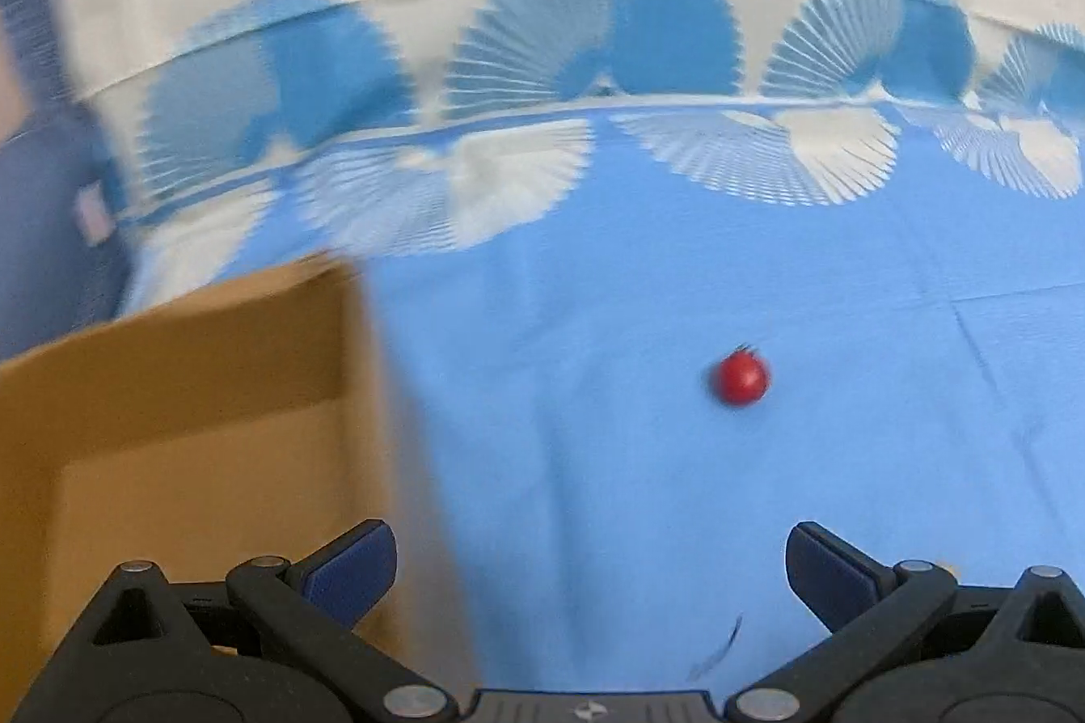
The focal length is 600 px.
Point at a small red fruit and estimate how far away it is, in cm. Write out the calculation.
Location: (738, 377)
Edges: (718, 400), (763, 359)
Size in the image = sqrt((763 - 718)^2 + (400 - 359)^2) = 61 px
Actual size ≈ 3.6 cm
Distance from the camera = focal length * actual size / size in the image = 600 * 3.6 / 61 = 35.4 cm
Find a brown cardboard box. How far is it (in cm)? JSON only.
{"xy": [184, 424], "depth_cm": 30.1}
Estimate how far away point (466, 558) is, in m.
0.31
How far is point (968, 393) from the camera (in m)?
0.35
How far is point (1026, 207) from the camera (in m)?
0.45
